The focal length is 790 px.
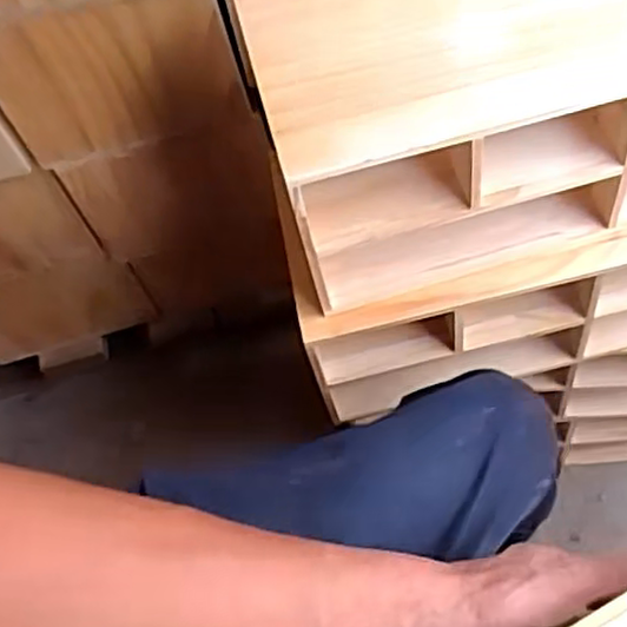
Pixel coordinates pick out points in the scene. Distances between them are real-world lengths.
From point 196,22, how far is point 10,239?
325 millimetres

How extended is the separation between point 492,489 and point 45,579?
0.261 metres

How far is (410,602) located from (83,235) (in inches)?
22.73

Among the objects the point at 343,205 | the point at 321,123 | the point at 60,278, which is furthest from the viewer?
the point at 60,278

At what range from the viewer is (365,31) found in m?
0.511

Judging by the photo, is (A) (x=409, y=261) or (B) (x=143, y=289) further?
(B) (x=143, y=289)

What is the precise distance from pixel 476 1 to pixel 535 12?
0.041m

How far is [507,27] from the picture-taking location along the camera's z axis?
19.44 inches

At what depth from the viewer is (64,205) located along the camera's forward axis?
81.2 cm

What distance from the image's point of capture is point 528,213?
59.7 centimetres

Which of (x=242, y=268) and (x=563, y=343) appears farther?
(x=242, y=268)

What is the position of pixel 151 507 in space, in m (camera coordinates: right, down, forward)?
(-0.069, 0.085, 0.376)

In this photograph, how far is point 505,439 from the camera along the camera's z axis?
49.7cm

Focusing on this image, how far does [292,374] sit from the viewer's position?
110.3 cm

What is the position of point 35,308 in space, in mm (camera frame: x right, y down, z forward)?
(-305, -10, 948)

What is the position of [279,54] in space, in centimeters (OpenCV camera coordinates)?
(-2.1, -16.9, 51.0)

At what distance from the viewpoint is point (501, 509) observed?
49.1 centimetres

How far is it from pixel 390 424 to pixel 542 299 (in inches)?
8.24

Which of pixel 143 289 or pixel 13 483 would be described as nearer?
pixel 13 483

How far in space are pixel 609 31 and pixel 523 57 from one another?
0.061 m

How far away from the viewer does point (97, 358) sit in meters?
1.058

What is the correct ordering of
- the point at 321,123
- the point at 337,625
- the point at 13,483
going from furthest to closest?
1. the point at 321,123
2. the point at 337,625
3. the point at 13,483

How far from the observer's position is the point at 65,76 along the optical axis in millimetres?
681
